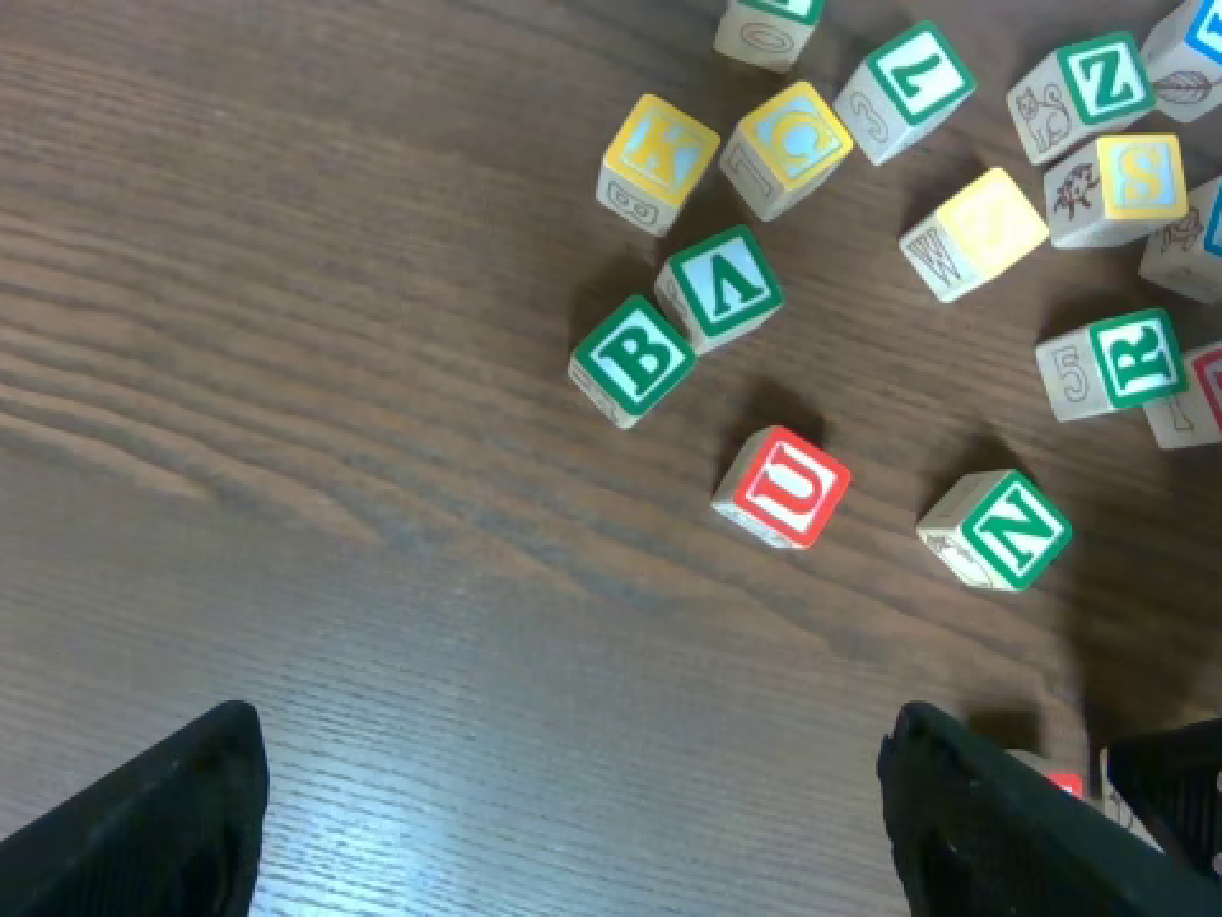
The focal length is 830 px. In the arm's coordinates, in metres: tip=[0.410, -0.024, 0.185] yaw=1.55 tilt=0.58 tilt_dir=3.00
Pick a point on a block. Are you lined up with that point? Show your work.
Block: pixel (910, 87)
Spot straight below the gripper: (521, 623)
Offset right in the picture ≈ 0.128 m
Offset up in the picture ≈ 0.183 m
Picture right, in the arm's axes = (cos(yaw), sin(yaw)) = (cos(1.55), sin(1.55)) = (0.021, 1.000)
Picture up, in the arm's axes = (-sin(yaw), cos(yaw)) = (-1.000, 0.021)
Move = offset right × picture right + offset up × picture up = 0.128 × (0.021, 1.000) + 0.183 × (-1.000, 0.021) = (-0.180, 0.132) m
New position = tip + move = (0.410, -0.024) + (-0.180, 0.132) = (0.230, 0.108) m
Distance to move = √((-0.180)² + 0.132²) = 0.223 m
Lined up (within 0.02 m)? 0.223 ≥ 0.02, so no
